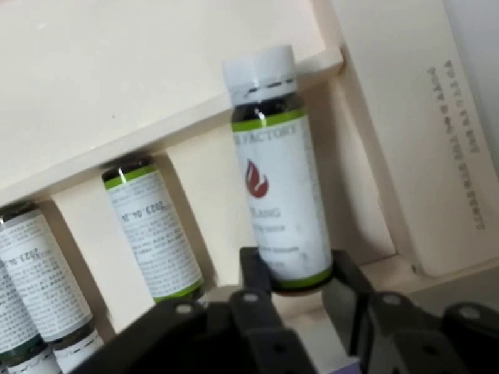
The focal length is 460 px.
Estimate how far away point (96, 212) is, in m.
0.214
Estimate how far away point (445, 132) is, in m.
0.166
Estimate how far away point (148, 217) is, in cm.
19.1
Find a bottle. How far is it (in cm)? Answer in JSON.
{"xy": [268, 121], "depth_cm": 14.0}
